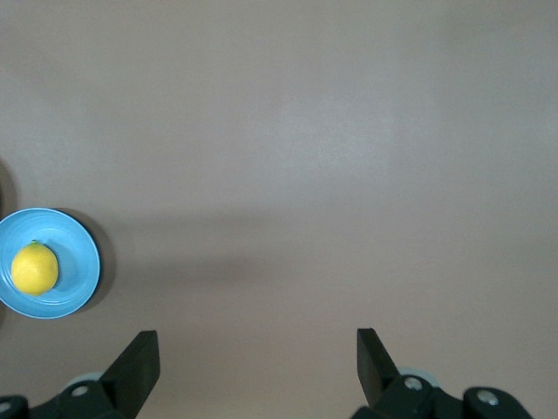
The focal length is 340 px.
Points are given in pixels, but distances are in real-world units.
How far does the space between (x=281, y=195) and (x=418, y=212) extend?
24.9 centimetres

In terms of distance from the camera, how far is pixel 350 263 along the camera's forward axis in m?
0.612

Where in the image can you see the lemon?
(35, 268)

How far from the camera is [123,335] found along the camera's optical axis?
2.040 feet

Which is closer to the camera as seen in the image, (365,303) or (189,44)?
(189,44)

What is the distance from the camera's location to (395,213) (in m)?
0.604

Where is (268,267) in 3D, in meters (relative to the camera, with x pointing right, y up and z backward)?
(-0.022, -0.102, -0.611)

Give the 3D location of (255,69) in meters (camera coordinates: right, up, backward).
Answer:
(-0.043, 0.242, -0.575)

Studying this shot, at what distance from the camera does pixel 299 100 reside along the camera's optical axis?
1.907ft

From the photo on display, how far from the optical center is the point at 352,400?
25.19 inches

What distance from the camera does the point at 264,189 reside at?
597mm

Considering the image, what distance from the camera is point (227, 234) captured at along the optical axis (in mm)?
604

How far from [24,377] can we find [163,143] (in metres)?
0.512

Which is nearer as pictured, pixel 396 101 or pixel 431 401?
pixel 431 401

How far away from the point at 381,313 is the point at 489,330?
20.9cm

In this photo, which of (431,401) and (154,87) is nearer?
(431,401)

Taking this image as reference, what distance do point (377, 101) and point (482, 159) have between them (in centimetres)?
21.6

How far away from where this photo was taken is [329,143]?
1.934 ft
